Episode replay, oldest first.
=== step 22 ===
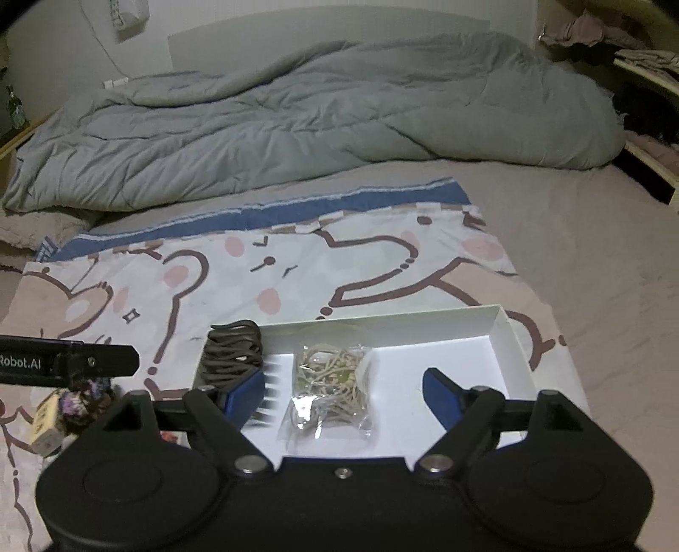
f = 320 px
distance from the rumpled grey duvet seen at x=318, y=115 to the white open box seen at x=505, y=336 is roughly 582 mm
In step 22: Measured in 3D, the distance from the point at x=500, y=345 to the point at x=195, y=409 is 308 mm.
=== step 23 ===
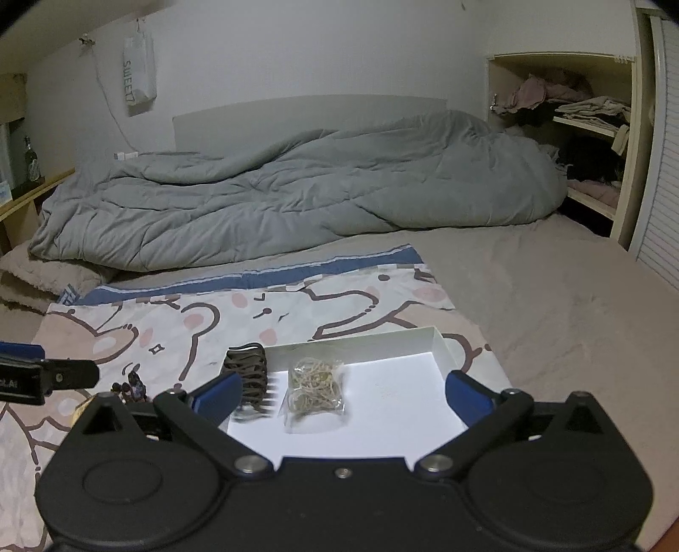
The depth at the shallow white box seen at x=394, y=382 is 433 mm.
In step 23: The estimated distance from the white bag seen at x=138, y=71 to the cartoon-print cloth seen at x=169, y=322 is 1042 mm.
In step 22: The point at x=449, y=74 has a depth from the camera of 714 mm.
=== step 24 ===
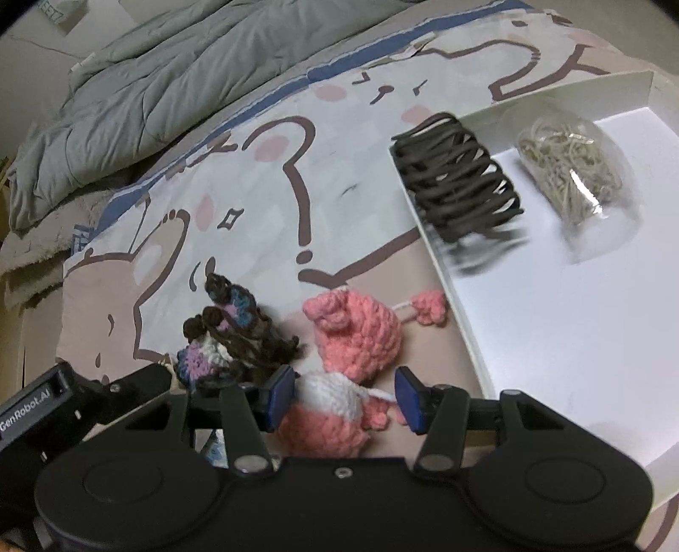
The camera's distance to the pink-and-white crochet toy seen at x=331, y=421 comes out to 144 mm.
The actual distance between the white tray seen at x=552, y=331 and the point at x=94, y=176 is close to 750 mm.
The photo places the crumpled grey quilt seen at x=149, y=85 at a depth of 425 mm.
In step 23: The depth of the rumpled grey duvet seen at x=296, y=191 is 871 mm.
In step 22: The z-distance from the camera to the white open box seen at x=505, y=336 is 296 mm.
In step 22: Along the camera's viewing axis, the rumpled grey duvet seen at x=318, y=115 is 610 mm out.
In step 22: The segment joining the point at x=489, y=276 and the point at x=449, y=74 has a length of 710 mm.
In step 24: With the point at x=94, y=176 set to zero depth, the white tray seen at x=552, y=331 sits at -289 mm.
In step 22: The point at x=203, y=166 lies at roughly 589 mm from the camera.
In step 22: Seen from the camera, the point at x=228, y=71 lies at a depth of 829 mm.
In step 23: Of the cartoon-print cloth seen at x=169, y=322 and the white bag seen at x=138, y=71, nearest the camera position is the cartoon-print cloth.
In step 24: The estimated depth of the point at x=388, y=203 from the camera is 248 mm.
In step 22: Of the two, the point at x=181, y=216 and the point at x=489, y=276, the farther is the point at x=181, y=216.
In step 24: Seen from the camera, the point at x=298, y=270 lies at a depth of 254 mm.
